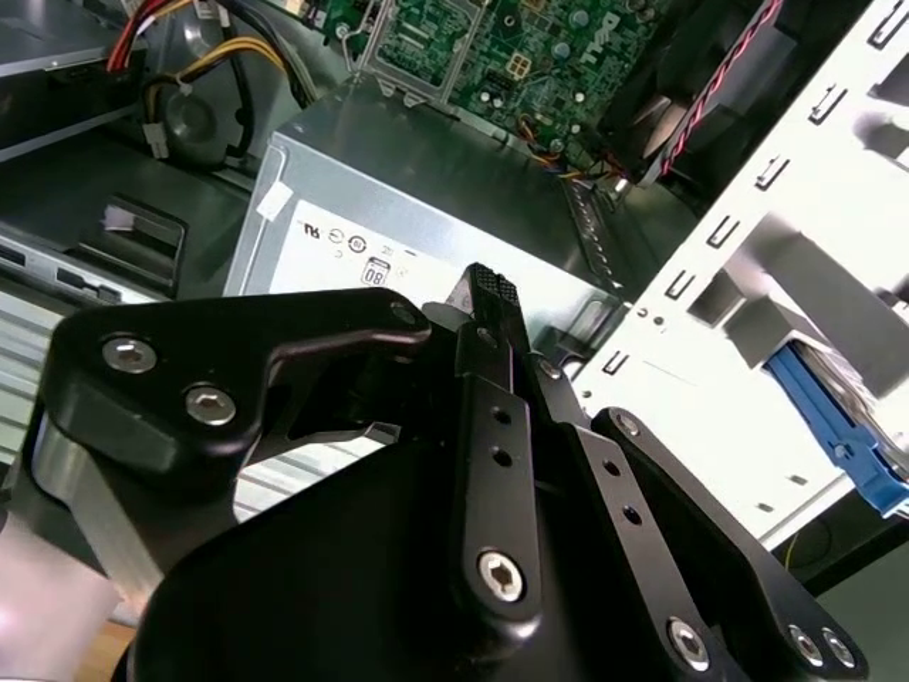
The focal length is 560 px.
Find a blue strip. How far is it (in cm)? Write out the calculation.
Location: (850, 446)
Endpoints: (821, 445), (850, 420)
Apparent size = √((850 − 821)² + (445 − 420)²) = 38 px
Physical size ≈ 1.9 cm
Distance from the camera = focal length × physical size ÷ apparent size = 560 × 1.9 ÷ 38 = 28.0 cm
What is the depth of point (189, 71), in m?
0.260
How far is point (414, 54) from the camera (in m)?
0.293
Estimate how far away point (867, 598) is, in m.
1.695
